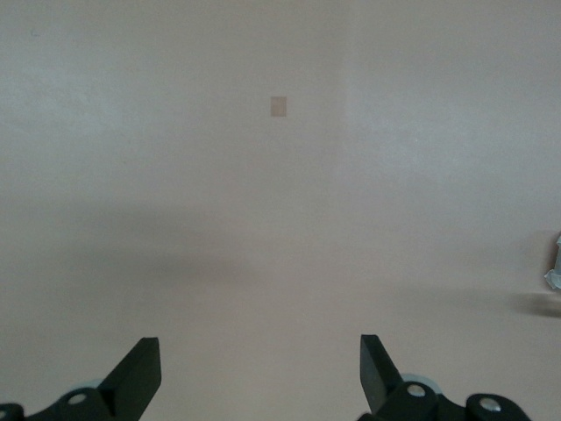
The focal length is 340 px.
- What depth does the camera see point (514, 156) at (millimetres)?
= 525
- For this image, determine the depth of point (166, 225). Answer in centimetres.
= 53.1
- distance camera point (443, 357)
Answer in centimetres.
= 57.1
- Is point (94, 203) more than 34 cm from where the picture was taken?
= yep
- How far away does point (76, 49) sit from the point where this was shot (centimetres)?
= 49.1
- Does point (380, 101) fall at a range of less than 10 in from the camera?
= nope
